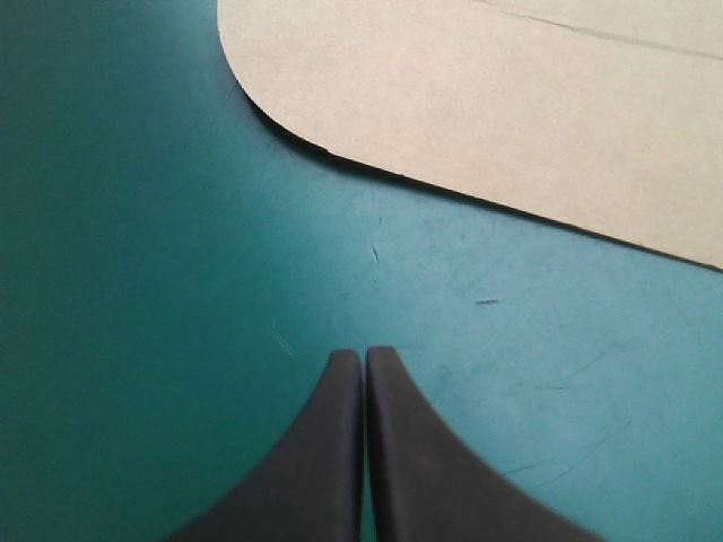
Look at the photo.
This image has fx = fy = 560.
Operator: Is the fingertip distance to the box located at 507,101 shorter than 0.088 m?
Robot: no
